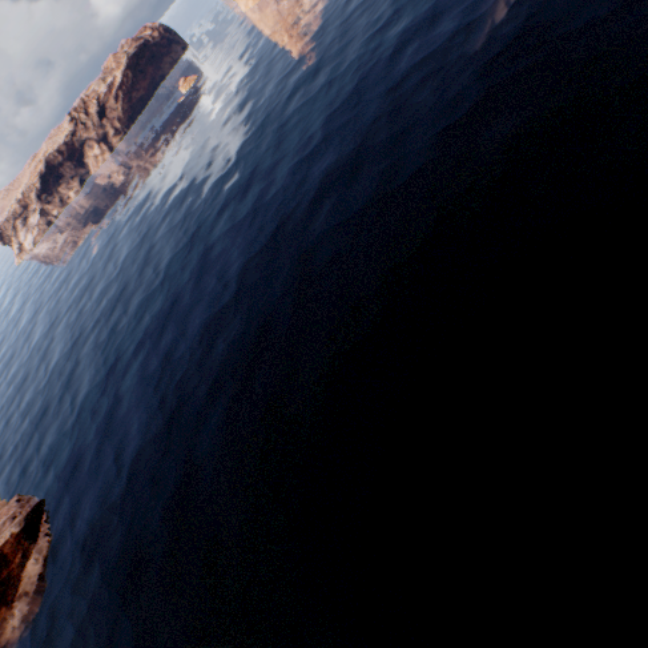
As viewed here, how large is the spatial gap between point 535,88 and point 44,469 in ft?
208

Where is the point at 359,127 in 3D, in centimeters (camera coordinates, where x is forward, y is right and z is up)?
(4257, 378, 2007)

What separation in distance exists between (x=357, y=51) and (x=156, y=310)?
4104cm

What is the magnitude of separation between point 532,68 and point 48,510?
199 feet

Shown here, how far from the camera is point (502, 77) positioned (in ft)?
102

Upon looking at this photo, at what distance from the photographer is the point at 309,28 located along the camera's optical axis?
7065 centimetres

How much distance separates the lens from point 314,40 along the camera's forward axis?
65687mm

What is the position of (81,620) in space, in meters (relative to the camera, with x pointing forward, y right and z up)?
(34.51, -18.00, -22.27)

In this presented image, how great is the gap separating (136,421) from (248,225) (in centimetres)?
2346

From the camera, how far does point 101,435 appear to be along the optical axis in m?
47.9

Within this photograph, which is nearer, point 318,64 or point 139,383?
point 139,383

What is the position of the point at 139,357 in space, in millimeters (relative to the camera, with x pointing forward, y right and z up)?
(51419, -21048, -3739)

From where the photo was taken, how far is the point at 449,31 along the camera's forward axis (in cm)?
3978

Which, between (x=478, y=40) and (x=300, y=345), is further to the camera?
(x=478, y=40)

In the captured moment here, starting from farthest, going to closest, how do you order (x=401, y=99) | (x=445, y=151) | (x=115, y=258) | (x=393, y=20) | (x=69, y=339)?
1. (x=115, y=258)
2. (x=69, y=339)
3. (x=393, y=20)
4. (x=401, y=99)
5. (x=445, y=151)

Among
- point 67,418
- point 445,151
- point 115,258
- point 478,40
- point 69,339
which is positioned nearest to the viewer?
point 445,151

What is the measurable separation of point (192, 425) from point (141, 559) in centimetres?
997

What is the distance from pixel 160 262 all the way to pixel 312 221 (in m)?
31.5

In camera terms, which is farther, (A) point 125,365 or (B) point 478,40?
(A) point 125,365

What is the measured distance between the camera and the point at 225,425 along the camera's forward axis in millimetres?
34002

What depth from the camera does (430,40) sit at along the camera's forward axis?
41.4 meters

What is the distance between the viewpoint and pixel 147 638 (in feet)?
95.0

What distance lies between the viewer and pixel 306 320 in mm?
33383
